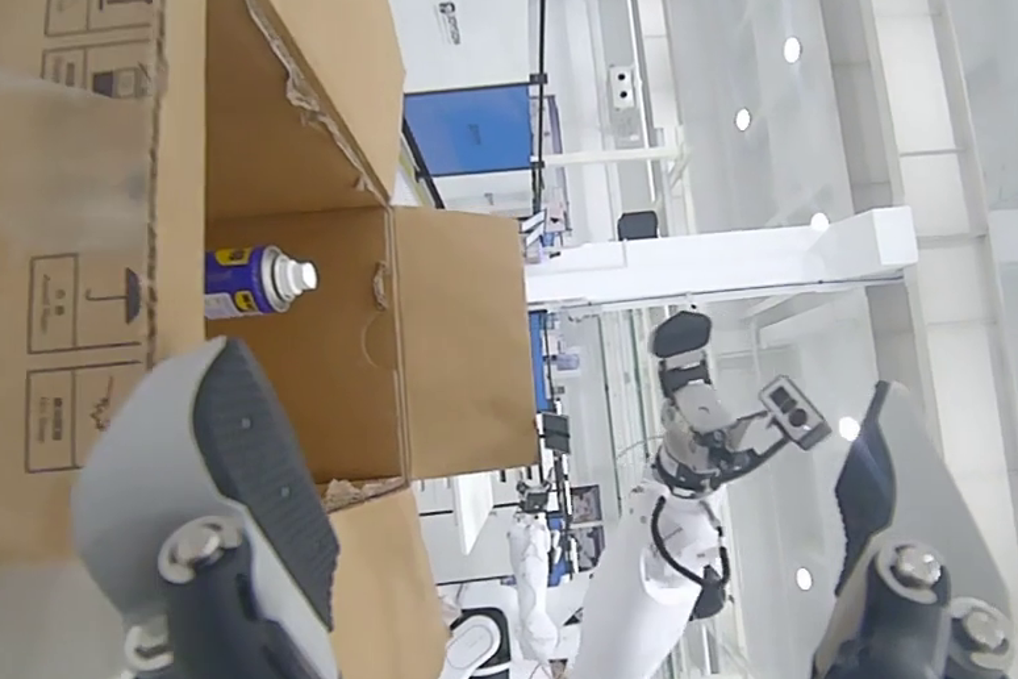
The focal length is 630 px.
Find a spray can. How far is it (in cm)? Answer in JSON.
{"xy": [245, 278], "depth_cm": 40.8}
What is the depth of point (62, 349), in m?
0.20
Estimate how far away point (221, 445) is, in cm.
8.8
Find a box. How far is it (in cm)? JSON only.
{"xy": [82, 80], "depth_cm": 20.8}
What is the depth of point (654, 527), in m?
0.60
